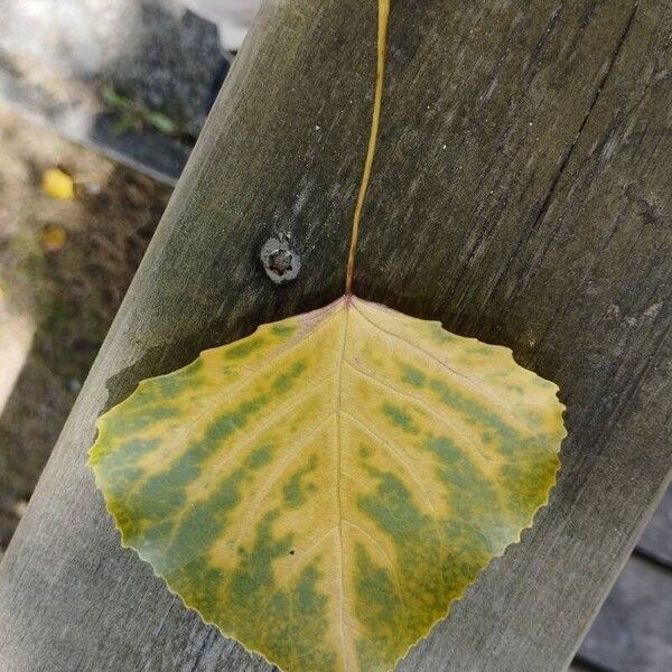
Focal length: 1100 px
**How long is the small green plant, as best you can tell, in m? Return JSON.**
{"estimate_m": 0.045}

**From the camera, how far is the small green plant, in m? Return JSON.**
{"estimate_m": 0.595}

